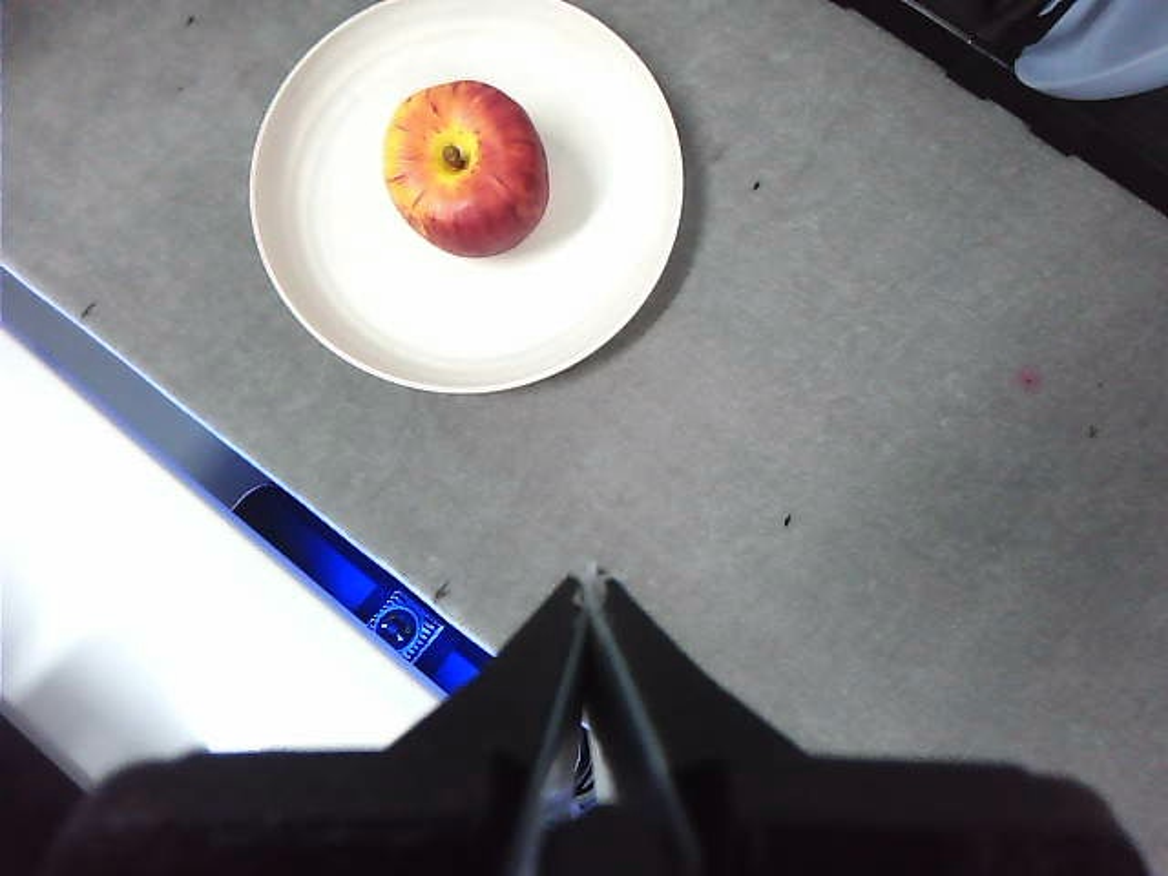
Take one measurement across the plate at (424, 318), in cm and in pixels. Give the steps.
Actual span ≈ 19.9 cm
Edge pixels: (250, 196), (681, 196)
Span in pixels = 681 − 250 = 431 px
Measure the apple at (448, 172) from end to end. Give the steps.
Actual span ≈ 6.8 cm
Edge pixels: (387, 185), (545, 153)
Span in pixels = √((545 − 387)² + (185 − 153)²) = 161 px
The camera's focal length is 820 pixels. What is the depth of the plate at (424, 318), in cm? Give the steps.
Depth = focal length × actual span ÷ span in pixels = 820 × 19.9 ÷ 431 = 37.9 cm
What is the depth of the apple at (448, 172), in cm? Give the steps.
Depth = focal length × actual span ÷ span in pixels = 820 × 6.8 ÷ 161 = 34.6 cm
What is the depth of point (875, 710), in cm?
36.7
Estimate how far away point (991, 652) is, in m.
0.371
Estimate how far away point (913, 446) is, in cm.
38.5
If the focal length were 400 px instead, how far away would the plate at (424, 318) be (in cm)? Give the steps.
Depth = focal length × actual span ÷ span in pixels = 400 × 19.9 ÷ 431 = 18.5 cm
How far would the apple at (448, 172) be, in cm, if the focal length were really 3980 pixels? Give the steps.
Depth = focal length × actual span ÷ span in pixels = 3980 × 6.8 ÷ 161 = 168.1 cm
